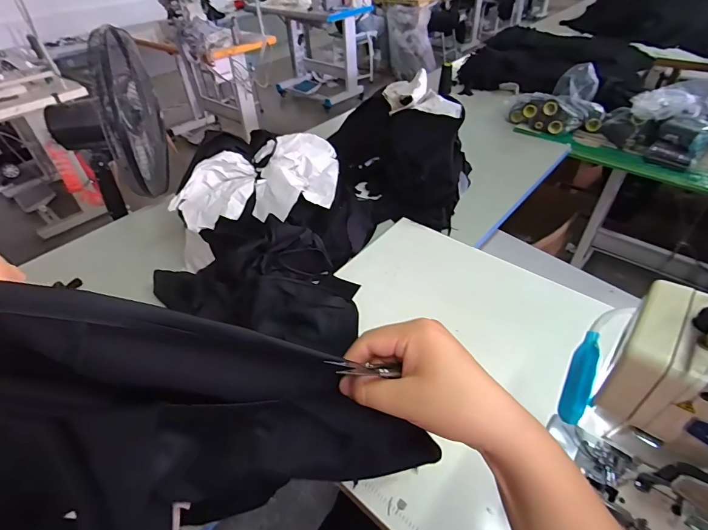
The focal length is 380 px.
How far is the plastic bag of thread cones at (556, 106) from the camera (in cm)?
131.7
